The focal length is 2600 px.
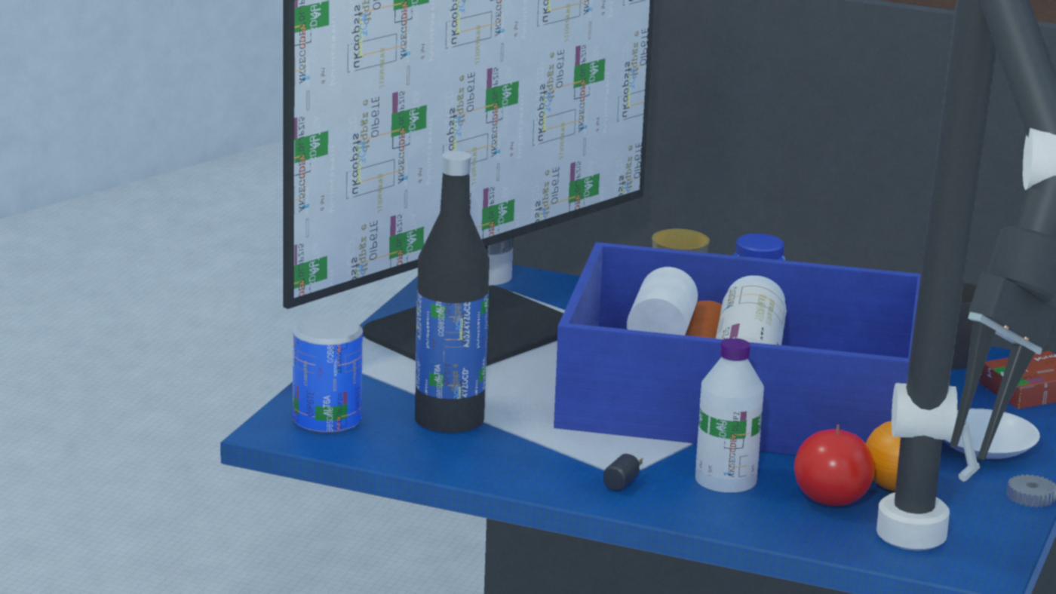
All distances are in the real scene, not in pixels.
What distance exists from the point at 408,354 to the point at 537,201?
9.78 inches

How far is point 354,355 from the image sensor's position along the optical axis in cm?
275.5

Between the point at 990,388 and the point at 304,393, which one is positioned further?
the point at 990,388

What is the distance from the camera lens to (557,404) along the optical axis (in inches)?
110.03

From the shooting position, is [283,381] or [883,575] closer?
[883,575]

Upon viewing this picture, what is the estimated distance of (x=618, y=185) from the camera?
3.153m

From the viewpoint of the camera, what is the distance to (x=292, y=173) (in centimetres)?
276.2

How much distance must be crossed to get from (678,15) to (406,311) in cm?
55.0

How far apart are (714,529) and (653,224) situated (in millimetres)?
871

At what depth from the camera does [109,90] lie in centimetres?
563.2

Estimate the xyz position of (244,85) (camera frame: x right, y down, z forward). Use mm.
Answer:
(-646, -482, 5921)

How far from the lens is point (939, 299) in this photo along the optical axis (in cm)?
245.0

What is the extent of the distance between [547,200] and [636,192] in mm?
159

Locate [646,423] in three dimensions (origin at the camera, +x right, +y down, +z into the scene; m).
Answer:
(0.127, 0.135, 2.784)

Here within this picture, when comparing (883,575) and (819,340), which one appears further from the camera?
(819,340)

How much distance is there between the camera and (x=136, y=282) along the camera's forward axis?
5204 mm

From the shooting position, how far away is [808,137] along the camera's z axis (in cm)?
328.8
